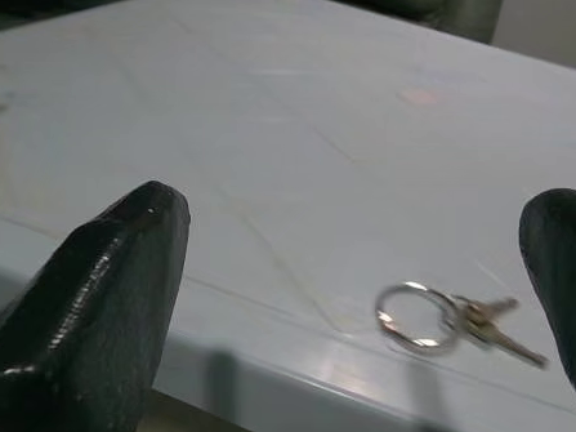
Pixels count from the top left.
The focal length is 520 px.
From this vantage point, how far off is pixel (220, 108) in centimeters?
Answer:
41.6
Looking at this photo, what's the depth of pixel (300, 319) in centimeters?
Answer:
24.3
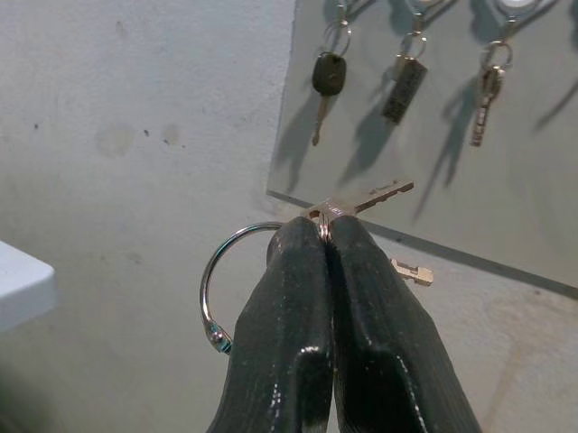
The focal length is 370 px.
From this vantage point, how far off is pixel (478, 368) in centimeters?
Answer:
33.7
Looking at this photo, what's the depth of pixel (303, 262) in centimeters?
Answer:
7.3
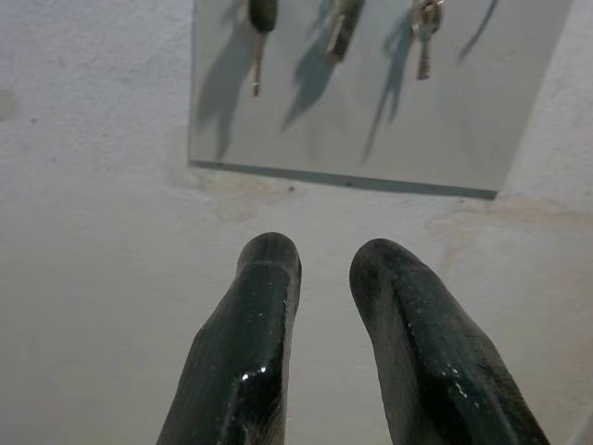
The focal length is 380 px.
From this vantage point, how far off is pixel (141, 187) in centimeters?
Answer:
34.4
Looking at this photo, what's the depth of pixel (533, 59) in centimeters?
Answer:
32.6
